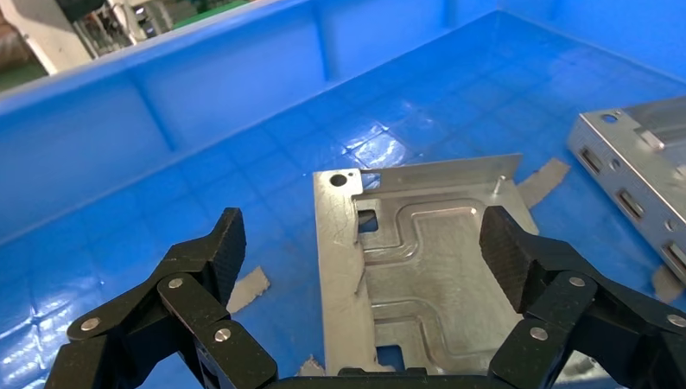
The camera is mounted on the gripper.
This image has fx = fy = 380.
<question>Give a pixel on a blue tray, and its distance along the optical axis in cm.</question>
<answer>[226, 93], 35.9 cm</answer>
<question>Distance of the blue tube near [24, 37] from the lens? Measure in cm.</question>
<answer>not found</answer>
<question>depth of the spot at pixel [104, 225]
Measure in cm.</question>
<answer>32.3 cm</answer>
